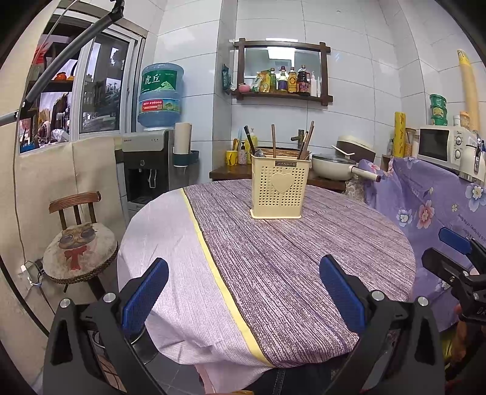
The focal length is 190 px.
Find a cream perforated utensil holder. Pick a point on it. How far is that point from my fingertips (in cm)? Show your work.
Where the fingertips would meet: at (243, 252), depth: about 13.1 cm
Cream perforated utensil holder: at (279, 180), depth: about 43.9 cm
Ahead = object depth - fingertip depth = 43.9 - 13.1 = 30.8 cm
Right of the fingertips: about 8.6 cm
Down from the fingertips: about -9.2 cm
Distance = sqrt(ahead^2 + right^2 + down^2) = sqrt(30.8^2 + 8.6^2 + (-9.2)^2) = 33.3 cm
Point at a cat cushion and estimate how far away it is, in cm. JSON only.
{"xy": [98, 246], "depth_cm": 45.5}
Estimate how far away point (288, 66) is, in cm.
114.6
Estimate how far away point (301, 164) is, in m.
0.428
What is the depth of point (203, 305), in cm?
20.9
